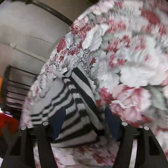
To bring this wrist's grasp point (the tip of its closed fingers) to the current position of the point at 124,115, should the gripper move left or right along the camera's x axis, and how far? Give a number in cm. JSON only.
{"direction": "right", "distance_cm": 6.2}

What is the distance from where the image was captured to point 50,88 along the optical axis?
0.309m

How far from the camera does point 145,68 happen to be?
0.343 feet

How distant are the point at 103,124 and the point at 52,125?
0.094 m

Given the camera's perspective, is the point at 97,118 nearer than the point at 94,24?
Yes

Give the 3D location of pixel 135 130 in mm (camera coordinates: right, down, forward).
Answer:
(56, 49, 61)

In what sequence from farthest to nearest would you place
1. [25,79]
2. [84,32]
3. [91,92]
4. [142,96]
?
[25,79] → [84,32] → [91,92] → [142,96]

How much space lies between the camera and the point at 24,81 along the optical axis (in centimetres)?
89.7

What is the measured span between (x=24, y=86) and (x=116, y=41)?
1.270 meters

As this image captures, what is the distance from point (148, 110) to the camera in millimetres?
84

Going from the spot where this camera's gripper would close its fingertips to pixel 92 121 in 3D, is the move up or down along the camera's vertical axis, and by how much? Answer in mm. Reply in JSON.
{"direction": "down", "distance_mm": 23}

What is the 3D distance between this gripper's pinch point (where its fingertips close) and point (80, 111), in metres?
0.022

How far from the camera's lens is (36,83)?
451 millimetres

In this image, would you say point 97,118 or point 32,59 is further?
point 32,59

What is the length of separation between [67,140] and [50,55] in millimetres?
349

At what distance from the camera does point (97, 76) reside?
0.174 metres

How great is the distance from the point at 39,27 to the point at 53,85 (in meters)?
0.619

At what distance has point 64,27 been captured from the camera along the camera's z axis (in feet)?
1.917

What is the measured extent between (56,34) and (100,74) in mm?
697

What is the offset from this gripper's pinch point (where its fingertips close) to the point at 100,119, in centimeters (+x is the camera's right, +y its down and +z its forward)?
(2.6, 2.3, 0.7)

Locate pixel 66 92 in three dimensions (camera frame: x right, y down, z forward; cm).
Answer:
(-4.9, 2.3, 22.7)

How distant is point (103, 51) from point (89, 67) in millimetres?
53

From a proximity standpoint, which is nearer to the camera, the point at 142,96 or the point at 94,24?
the point at 142,96

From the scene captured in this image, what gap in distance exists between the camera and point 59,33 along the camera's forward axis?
24.27 inches

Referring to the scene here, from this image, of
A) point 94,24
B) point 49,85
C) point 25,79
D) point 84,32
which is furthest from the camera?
point 25,79

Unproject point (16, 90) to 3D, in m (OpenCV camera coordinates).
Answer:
(-1.057, 0.087, 0.915)

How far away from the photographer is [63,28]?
1.931ft
